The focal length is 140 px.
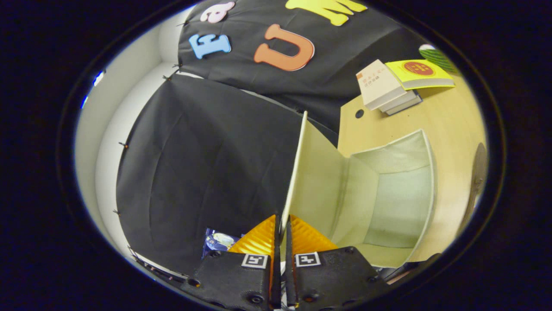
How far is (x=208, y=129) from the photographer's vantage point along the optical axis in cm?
84.9

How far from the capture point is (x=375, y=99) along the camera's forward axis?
0.355 metres

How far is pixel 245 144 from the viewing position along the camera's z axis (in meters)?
0.906

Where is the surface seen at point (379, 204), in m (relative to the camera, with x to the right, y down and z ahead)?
(0.297, 0.152, 0.333)

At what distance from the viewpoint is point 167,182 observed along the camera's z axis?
2.369 ft

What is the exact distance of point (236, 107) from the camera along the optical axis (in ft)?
2.894

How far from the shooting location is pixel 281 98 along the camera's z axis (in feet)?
3.162

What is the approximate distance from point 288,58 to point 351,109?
49.4 centimetres

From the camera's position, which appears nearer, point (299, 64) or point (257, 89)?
point (299, 64)

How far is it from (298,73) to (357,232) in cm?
91.6

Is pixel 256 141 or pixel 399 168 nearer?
pixel 399 168

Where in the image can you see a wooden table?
(448, 116)

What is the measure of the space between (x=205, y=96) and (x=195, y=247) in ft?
4.244

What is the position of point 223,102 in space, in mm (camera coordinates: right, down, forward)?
(-407, -471, 863)

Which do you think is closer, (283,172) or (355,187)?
(355,187)

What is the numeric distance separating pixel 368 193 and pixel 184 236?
3.699ft

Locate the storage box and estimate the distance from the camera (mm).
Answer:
[399,194], 285 mm

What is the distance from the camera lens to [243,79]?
851 millimetres

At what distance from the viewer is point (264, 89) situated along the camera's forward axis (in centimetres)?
90.6
